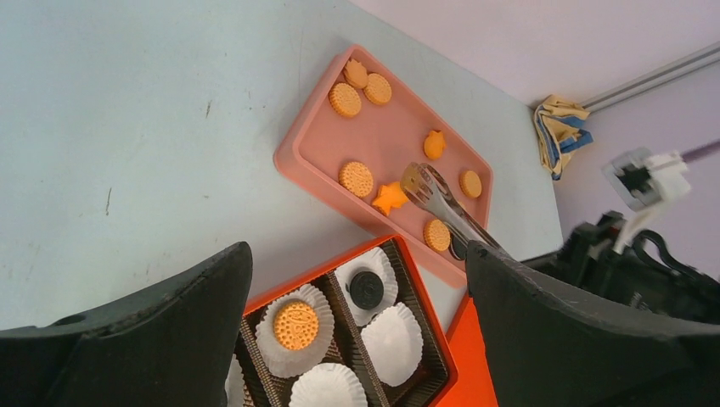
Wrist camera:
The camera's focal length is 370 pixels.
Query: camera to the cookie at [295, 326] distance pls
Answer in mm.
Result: 381 millimeters
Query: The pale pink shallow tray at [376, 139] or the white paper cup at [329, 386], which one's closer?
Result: The white paper cup
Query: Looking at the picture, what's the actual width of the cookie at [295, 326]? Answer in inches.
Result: 1.9 inches
